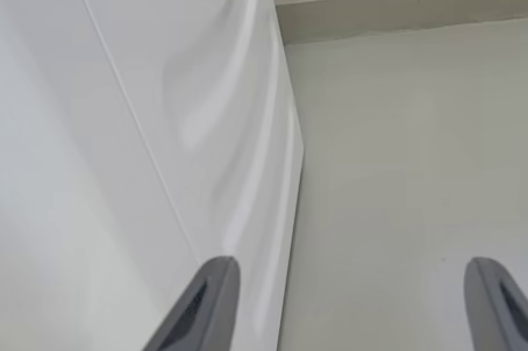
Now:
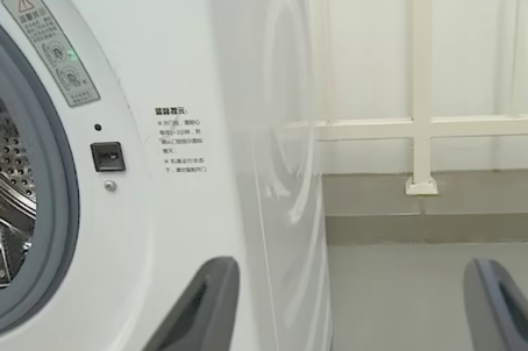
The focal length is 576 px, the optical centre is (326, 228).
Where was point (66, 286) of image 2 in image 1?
out of view
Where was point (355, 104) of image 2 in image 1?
out of view
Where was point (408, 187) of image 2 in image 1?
out of view
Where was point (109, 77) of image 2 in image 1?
out of view
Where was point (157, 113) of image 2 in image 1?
out of view
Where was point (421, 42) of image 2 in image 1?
out of view
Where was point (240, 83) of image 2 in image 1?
out of view
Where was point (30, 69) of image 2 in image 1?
out of view
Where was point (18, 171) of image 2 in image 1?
out of view
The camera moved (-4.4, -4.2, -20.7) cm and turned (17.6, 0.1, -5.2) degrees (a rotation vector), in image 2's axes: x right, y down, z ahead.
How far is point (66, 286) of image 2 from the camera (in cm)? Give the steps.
Match in image 1: out of view, so can't triangulate
Depth by eye ~ 44.9 cm
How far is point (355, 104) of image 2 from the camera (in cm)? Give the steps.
Match in image 1: out of view, so can't triangulate
Depth by eye ~ 130.4 cm
